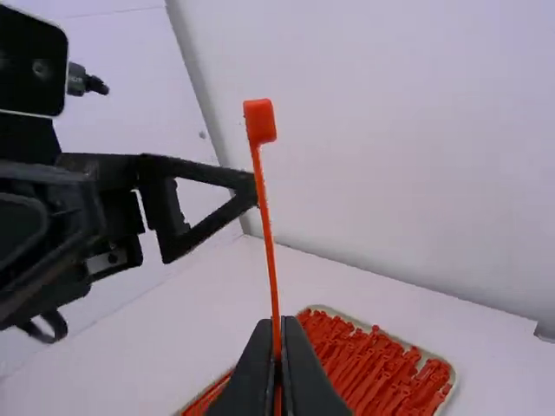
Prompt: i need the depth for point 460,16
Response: about 40.4 cm

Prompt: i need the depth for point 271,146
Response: about 76.6 cm

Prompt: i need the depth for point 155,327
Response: about 67.9 cm

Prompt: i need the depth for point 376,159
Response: about 57.5 cm

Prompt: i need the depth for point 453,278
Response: about 55.6 cm

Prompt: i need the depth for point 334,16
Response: about 52.5 cm

